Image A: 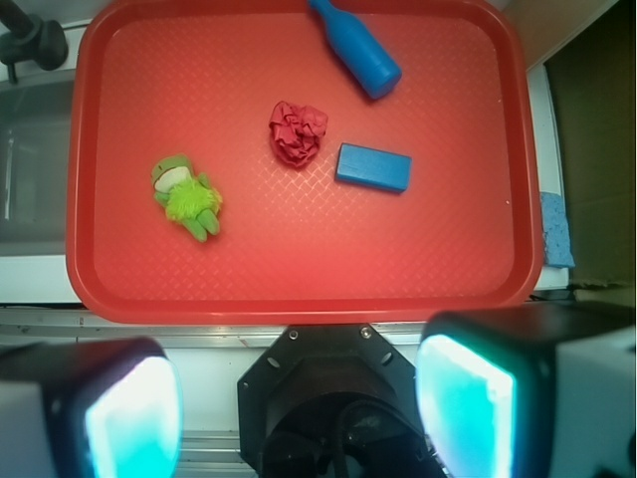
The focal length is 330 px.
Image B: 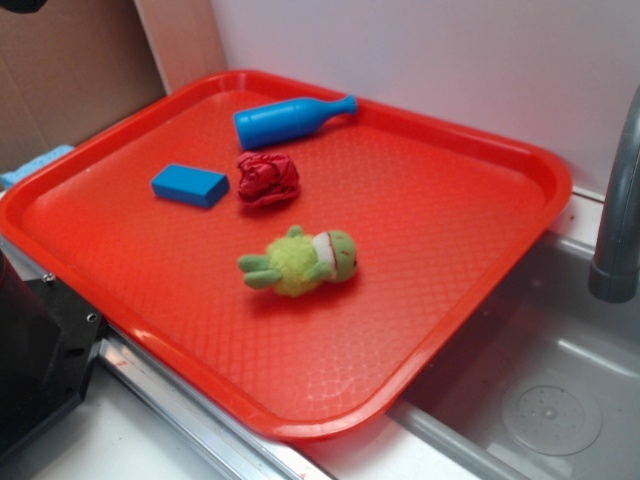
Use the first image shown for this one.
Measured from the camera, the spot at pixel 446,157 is 302 mm away.
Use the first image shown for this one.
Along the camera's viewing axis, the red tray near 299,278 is 293 mm out.
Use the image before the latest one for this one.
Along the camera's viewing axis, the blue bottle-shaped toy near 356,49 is 276 mm out.
